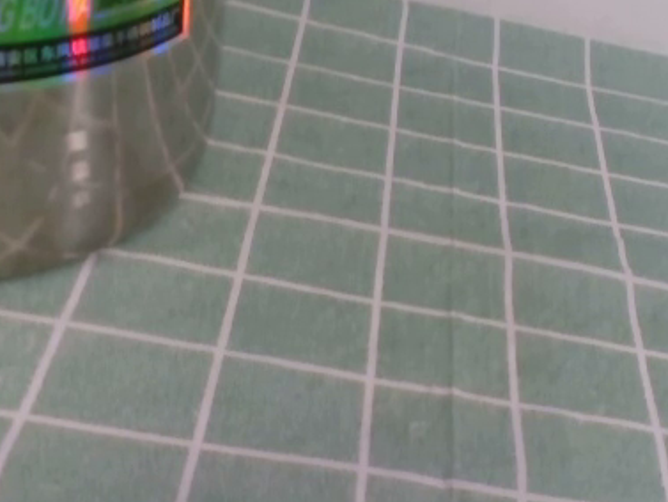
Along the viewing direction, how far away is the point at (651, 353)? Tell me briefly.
Maybe 374 mm.
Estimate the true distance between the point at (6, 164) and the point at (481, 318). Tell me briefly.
Somewhere around 161 mm.
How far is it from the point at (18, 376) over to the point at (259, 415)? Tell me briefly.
Looks like 69 mm.
